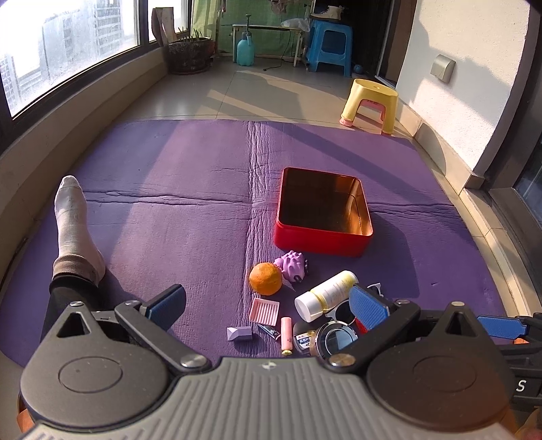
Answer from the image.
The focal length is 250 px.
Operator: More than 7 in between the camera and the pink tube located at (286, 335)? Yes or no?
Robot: Yes.
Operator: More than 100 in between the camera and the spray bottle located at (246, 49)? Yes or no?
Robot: No.
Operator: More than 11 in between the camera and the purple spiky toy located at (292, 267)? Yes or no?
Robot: Yes.
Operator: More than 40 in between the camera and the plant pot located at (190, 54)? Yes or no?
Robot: Yes.
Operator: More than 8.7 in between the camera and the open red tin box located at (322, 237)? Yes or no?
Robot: Yes.
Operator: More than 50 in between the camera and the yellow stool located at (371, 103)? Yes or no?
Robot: No.
